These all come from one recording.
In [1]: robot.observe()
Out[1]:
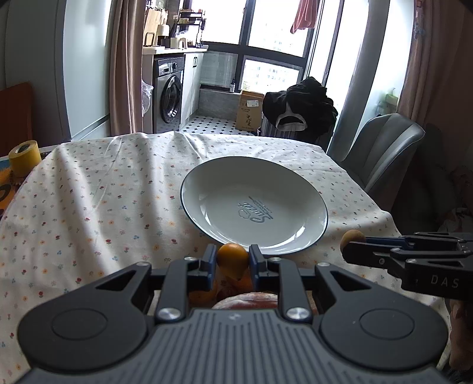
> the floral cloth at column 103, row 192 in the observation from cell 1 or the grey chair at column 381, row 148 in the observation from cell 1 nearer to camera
the floral cloth
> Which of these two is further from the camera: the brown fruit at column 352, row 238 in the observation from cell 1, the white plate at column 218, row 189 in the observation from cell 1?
the white plate
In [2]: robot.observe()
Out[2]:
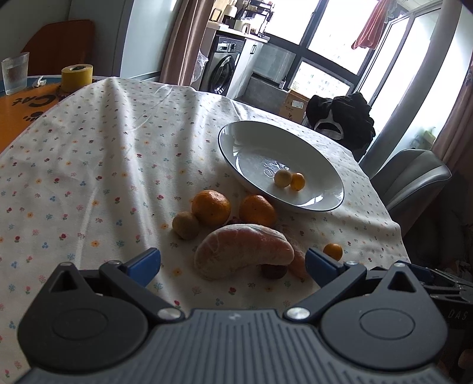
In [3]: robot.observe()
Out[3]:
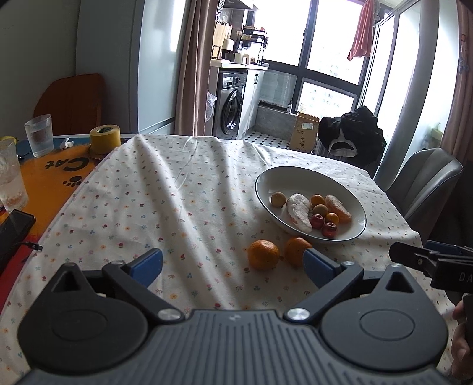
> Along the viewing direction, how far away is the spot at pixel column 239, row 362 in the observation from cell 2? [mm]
41 mm
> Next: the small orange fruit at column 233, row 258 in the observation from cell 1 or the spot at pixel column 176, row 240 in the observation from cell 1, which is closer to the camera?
the small orange fruit at column 233, row 258 in the observation from cell 1
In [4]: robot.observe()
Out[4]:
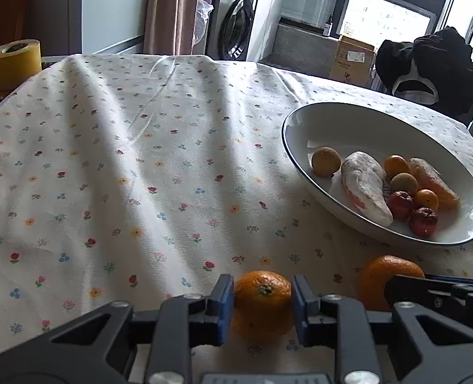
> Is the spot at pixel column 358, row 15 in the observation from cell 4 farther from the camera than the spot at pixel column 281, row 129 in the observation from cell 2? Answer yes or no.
yes
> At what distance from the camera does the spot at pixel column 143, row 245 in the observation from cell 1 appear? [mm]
251 mm
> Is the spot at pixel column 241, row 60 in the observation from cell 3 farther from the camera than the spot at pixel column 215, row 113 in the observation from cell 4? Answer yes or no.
yes
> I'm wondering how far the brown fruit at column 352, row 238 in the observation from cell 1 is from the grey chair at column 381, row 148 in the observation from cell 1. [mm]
1109 mm
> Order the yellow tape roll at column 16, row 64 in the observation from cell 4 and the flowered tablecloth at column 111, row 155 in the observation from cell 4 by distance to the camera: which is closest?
the flowered tablecloth
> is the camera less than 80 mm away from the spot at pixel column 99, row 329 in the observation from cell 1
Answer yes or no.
yes
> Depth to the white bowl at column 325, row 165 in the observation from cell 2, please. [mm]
363 mm
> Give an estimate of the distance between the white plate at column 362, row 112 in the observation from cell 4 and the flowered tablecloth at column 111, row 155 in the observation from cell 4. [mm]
265 mm
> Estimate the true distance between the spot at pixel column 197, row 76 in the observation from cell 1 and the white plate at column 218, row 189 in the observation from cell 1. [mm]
2557 mm
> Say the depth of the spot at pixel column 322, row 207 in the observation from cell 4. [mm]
268 mm
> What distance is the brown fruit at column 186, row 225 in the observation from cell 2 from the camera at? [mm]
203 mm
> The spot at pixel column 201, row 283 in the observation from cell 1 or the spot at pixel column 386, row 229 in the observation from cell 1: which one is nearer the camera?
the spot at pixel column 201, row 283 in the observation from cell 1
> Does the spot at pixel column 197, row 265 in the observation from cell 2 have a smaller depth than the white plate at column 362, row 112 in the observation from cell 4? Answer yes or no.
yes
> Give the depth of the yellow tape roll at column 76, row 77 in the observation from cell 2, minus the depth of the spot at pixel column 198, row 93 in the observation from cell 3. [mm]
-896 mm
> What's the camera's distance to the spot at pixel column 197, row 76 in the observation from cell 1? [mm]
2399 mm
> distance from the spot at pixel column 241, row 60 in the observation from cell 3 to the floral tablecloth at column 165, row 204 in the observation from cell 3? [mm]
1961 mm
